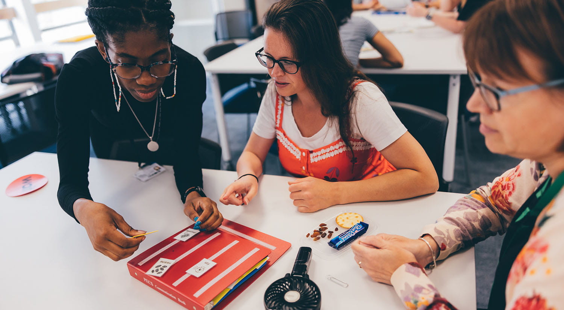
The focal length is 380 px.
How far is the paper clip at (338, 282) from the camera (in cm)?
83.1
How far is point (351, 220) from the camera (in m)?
1.03
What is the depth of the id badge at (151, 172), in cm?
139.6
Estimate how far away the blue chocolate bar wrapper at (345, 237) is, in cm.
94.7
